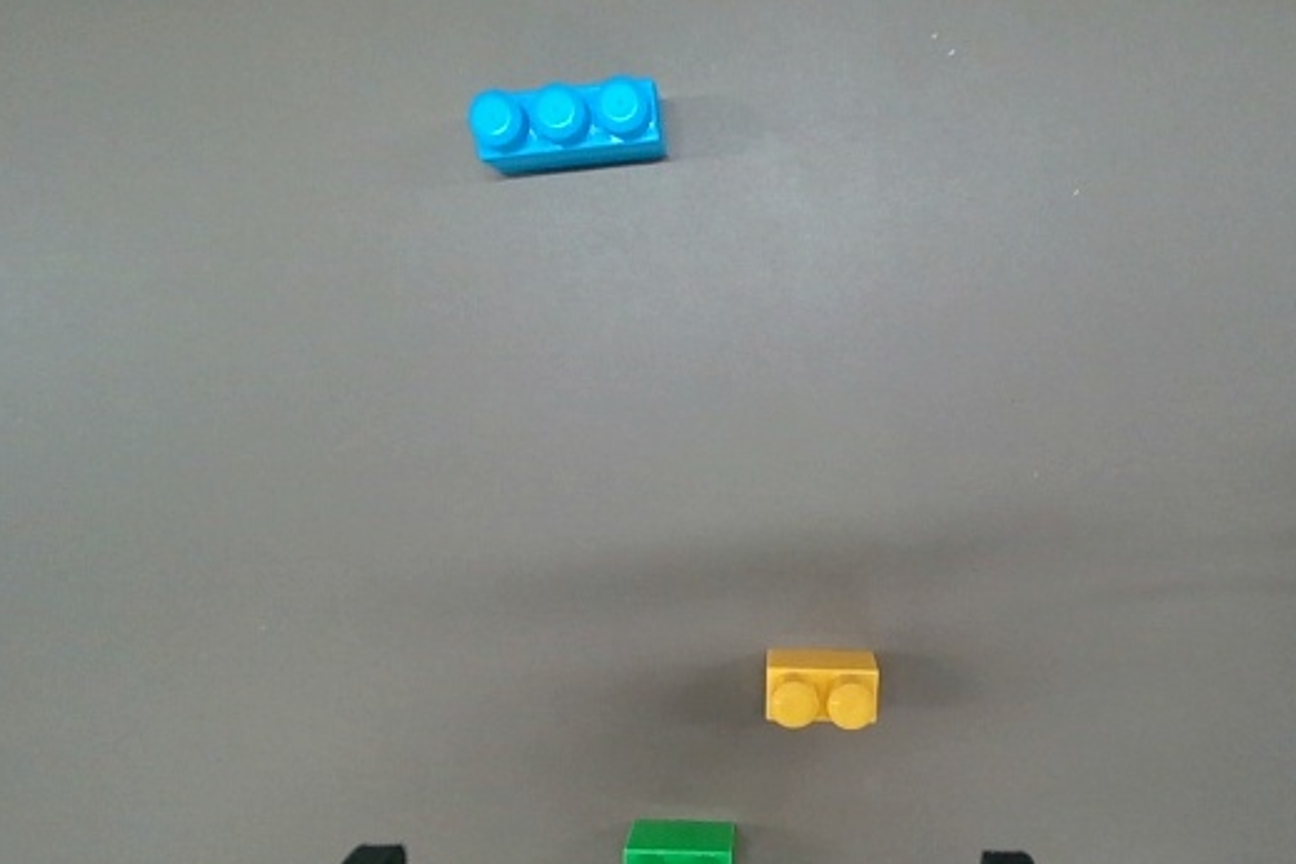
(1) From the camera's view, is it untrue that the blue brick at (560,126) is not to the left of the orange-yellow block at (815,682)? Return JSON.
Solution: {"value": "yes"}
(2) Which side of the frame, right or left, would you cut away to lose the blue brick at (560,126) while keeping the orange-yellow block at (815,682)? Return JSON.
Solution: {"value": "left"}
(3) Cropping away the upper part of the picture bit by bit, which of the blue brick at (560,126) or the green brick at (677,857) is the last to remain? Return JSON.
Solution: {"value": "the green brick"}
